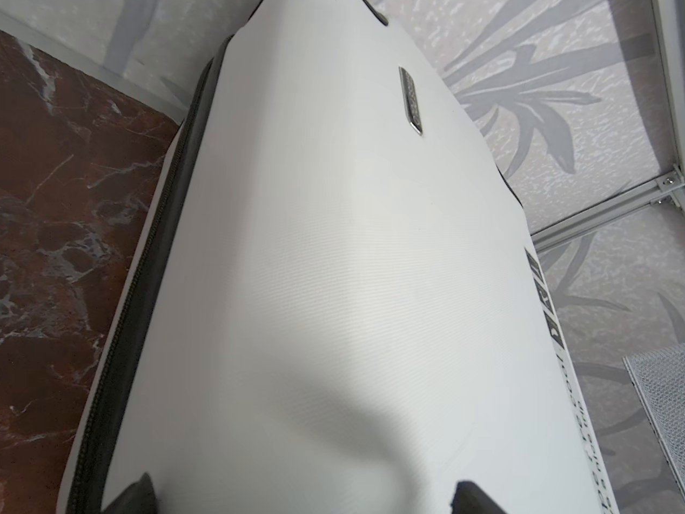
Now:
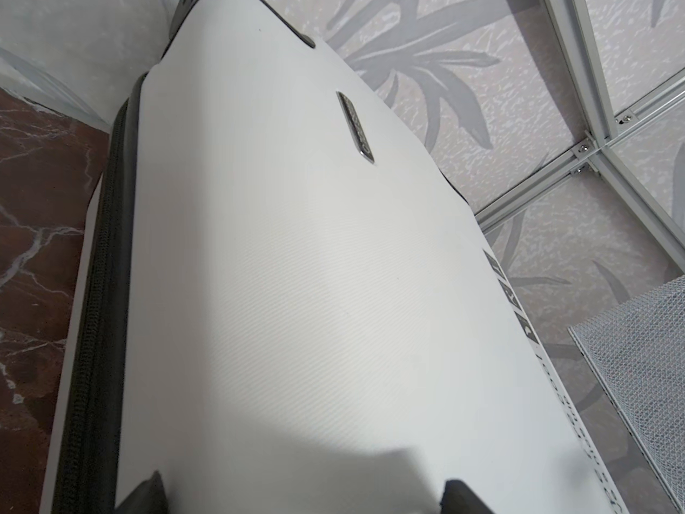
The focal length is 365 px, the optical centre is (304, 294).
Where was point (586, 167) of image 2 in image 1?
[668, 199]
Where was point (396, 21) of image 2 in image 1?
[509, 65]
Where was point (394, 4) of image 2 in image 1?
[511, 51]
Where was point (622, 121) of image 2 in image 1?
out of view
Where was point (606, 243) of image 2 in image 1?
[675, 278]
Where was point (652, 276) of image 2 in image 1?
out of view
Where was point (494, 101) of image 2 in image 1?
[586, 133]
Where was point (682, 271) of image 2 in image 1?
out of view
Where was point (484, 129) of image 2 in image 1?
[571, 157]
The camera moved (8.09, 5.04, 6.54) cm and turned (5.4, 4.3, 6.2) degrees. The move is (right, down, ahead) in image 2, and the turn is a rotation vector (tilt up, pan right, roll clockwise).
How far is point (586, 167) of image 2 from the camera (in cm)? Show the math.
In image 1: (668, 199)
Lens distortion: small, but non-square pixels can throw off triangulation
Depth ≈ 65.3 cm
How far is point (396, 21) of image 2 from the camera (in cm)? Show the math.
In image 1: (509, 65)
Lens distortion: small, but non-square pixels can throw off triangulation
Depth ≈ 40.7 cm
